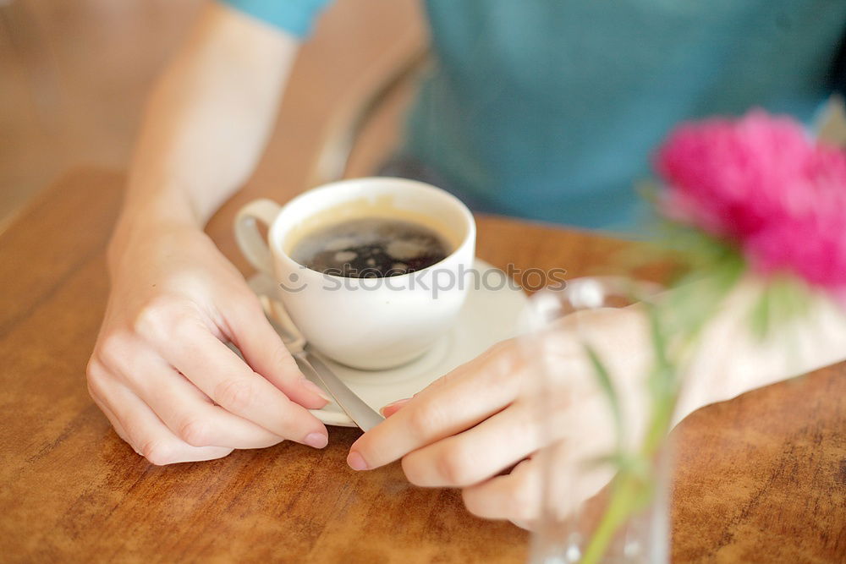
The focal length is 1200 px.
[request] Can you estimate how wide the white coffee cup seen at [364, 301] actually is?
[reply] Approx. 10.3 centimetres.
